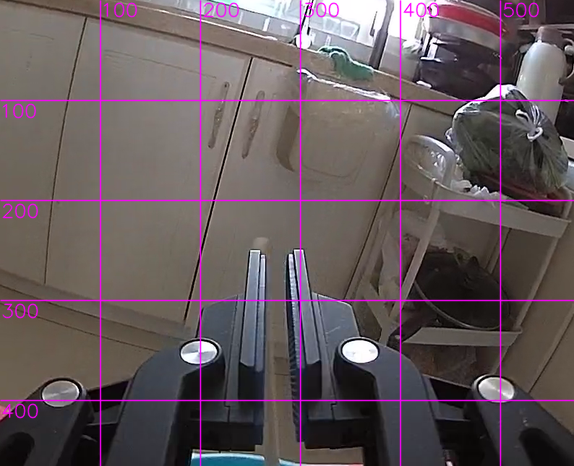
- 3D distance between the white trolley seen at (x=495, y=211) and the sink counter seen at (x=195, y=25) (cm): 69.5
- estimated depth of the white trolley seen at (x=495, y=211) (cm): 76.0
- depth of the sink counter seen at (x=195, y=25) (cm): 82.0
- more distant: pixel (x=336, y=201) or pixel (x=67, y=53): pixel (x=336, y=201)
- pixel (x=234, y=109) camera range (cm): 89.5
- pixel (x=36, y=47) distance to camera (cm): 78.9
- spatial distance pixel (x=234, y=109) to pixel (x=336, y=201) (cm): 30.4
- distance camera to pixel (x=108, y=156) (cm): 90.2
